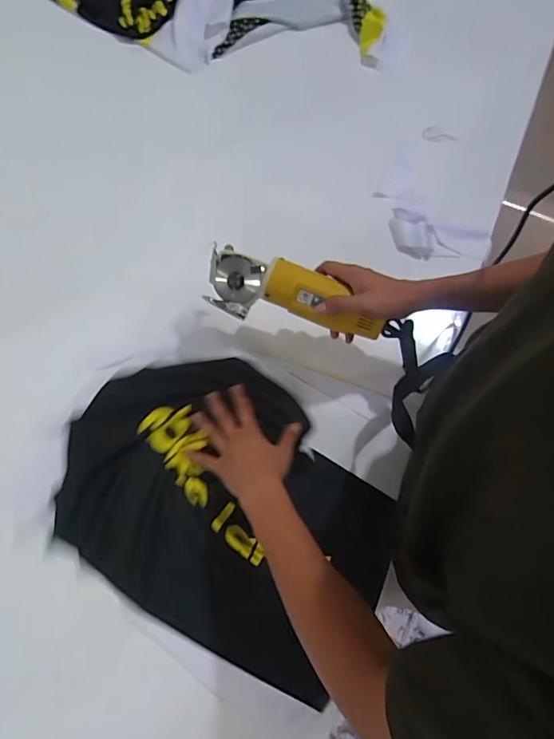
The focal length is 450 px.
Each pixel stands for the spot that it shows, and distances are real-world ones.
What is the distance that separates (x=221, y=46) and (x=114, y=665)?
1116 millimetres

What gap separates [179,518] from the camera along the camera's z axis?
0.61 meters

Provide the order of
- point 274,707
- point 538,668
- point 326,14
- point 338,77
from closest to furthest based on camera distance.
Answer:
point 538,668 → point 274,707 → point 326,14 → point 338,77

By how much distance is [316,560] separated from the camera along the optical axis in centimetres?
45.9

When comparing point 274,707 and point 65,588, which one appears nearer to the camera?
point 274,707

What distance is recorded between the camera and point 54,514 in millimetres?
596

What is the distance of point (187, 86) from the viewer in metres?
0.98

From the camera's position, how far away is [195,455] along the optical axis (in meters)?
0.64

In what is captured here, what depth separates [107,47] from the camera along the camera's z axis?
3.040 ft

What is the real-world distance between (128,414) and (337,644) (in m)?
0.41

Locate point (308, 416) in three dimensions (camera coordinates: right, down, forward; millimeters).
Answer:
(46, 70, 667)

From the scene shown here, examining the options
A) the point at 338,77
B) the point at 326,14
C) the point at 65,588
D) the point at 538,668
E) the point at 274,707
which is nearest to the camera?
the point at 538,668

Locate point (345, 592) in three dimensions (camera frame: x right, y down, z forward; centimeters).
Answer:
(6.5, 21.3, 43.3)

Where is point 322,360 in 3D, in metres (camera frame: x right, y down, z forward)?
(0.072, -0.014, 0.711)

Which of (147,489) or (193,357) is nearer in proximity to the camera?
(147,489)

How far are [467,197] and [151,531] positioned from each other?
0.77 m

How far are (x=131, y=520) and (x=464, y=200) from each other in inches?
30.37

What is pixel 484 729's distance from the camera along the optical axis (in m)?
0.25

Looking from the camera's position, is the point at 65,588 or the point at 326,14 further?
the point at 326,14

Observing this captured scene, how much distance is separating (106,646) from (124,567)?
0.14 meters

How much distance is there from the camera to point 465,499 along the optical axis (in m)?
0.34

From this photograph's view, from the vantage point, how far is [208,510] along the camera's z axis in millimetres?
620

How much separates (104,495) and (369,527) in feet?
1.19
